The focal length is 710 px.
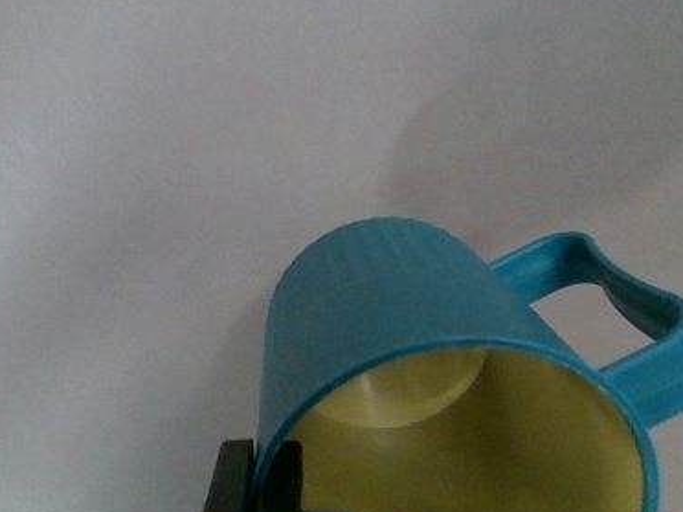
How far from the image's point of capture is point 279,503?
135mm

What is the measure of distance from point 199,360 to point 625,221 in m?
0.21

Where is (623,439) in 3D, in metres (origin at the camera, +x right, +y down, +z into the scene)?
(0.061, 0.040, 0.159)

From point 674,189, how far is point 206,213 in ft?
0.70

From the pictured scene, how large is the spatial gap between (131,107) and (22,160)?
0.179ft

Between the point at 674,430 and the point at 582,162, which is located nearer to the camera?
the point at 582,162

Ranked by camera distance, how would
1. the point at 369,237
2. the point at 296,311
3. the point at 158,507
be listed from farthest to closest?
the point at 158,507
the point at 369,237
the point at 296,311

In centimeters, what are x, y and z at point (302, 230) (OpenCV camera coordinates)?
(-1.9, -1.2, 32.8)

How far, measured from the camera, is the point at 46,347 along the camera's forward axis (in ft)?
1.11

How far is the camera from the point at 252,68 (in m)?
0.30

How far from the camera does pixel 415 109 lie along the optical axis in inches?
12.20

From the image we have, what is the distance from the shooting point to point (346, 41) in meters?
0.30

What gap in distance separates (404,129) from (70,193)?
0.15 m

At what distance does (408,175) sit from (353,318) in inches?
7.11

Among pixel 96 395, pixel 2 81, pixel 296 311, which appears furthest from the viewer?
pixel 96 395

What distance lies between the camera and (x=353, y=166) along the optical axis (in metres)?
0.32

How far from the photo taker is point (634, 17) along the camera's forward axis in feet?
0.98

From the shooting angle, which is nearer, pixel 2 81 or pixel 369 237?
pixel 369 237

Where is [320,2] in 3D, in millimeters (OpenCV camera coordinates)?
(-9, -106, 290)

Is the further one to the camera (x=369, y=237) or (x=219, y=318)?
(x=219, y=318)

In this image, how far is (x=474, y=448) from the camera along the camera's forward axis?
0.22m

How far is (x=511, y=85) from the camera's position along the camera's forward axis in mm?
308
